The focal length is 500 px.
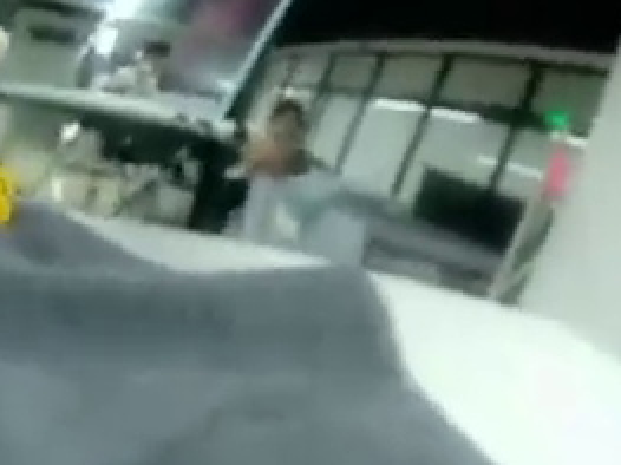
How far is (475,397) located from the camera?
13.96 inches

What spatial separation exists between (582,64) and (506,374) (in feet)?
11.58

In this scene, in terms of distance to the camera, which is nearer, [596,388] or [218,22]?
[596,388]

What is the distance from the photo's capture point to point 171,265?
435 mm

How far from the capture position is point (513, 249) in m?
2.52

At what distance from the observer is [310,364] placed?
0.26 m

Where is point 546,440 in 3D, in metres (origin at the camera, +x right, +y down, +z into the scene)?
(0.175, 0.146, 0.316)

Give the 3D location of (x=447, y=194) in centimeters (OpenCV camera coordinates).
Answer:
(96.9, -29.5, 351.9)

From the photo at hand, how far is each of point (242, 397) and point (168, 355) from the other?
45 mm

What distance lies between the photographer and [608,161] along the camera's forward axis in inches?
93.59

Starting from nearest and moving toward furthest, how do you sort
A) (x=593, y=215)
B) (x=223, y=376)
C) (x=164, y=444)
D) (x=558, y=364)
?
(x=164, y=444) < (x=223, y=376) < (x=558, y=364) < (x=593, y=215)

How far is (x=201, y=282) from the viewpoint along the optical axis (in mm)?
262

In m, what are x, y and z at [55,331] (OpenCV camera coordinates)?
(-0.122, 0.041, 0.215)

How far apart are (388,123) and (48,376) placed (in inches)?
181.90

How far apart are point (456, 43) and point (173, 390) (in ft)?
14.15

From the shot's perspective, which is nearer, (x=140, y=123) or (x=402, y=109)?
(x=140, y=123)

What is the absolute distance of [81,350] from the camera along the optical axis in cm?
21.7

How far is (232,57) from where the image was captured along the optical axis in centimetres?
56.1

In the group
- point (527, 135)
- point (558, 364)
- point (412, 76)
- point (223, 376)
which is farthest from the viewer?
point (412, 76)

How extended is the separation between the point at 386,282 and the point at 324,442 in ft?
1.77

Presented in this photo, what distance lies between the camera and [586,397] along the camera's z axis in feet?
1.57

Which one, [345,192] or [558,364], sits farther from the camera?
[345,192]

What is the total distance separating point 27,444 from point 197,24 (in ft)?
2.33
